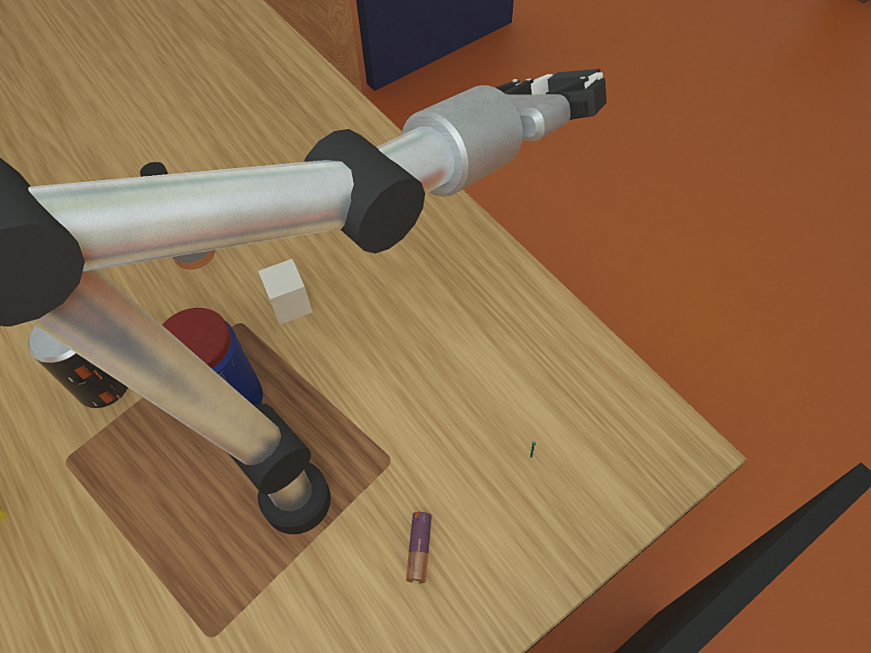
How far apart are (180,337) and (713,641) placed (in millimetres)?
1120

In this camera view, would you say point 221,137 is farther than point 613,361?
Yes

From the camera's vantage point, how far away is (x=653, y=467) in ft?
2.587

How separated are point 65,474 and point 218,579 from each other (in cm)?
22.9

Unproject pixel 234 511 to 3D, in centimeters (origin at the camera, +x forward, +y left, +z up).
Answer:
(77.2, 22.3, -20.5)

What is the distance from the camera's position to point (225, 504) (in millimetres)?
776

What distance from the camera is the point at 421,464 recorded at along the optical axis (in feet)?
2.612

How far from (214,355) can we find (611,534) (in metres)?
0.458

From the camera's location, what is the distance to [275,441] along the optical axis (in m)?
0.610

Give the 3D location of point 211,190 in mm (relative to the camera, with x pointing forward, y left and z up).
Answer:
(373, 120, 73)

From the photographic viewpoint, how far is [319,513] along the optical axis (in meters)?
0.741

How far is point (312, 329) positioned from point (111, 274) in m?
0.299

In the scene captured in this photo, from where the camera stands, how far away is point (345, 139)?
44.6cm

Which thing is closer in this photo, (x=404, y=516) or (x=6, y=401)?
(x=404, y=516)

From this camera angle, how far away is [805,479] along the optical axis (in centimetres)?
144.9

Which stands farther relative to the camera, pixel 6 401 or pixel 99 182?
pixel 6 401

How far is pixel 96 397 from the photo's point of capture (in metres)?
0.818
